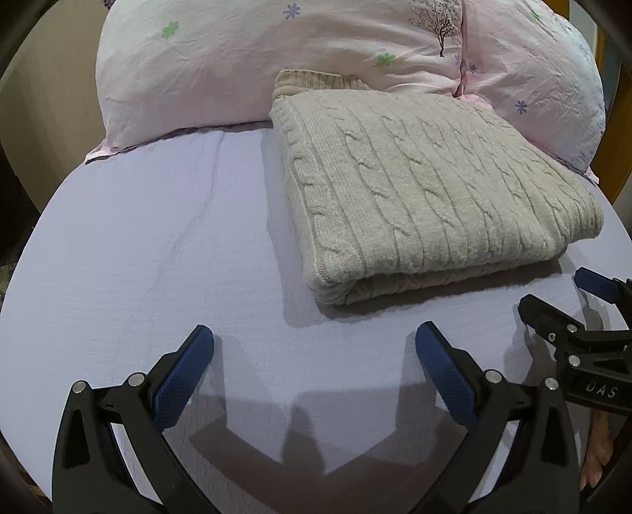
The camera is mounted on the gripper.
Prompt: Estimate how far from the lens the spot at pixel x=179, y=344 is. Use cm. Answer in JSON.
Response: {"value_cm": 10.3}

Prompt: Find the lavender bed sheet. Give the pixel, then the depth in cm. Answer in JSON.
Response: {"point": [150, 245], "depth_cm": 14.0}

